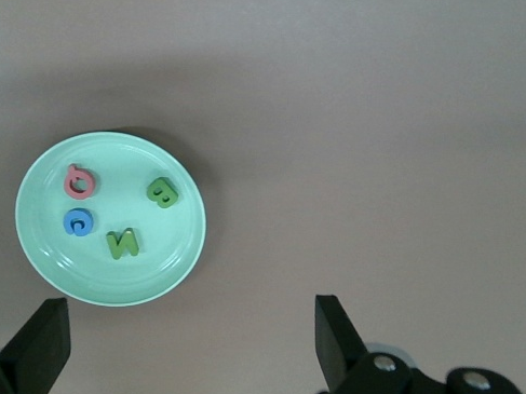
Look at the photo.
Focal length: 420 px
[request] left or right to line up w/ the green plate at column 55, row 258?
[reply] Left
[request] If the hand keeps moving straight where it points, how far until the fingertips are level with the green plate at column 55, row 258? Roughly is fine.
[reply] Approx. 11 inches
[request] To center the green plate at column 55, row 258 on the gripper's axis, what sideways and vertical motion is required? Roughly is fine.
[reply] 7 inches left / 4 inches down
